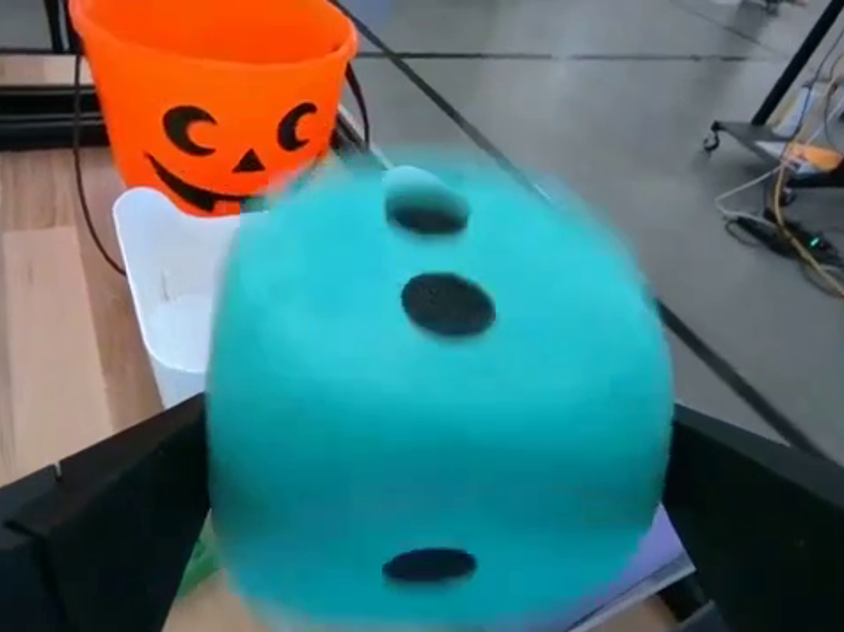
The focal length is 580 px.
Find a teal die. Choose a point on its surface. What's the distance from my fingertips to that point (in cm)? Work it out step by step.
Where the fingertips would meet: pixel (439, 420), depth ~ 10.9 cm
Teal die: pixel (439, 371), depth ~ 7.7 cm
Forward = object depth - fingertip depth = 7.7 - 10.9 = -3.2 cm
Right of the fingertips ~ -0.3 cm
Down from the fingertips ~ -1.2 cm
Straight-line distance = sqrt(forward**2 + right**2 + down**2) = sqrt((-3.2)**2 + (-0.3)**2 + (-1.2)**2) = 3.4 cm
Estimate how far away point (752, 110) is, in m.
3.446
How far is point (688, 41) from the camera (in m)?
4.339
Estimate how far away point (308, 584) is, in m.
0.089
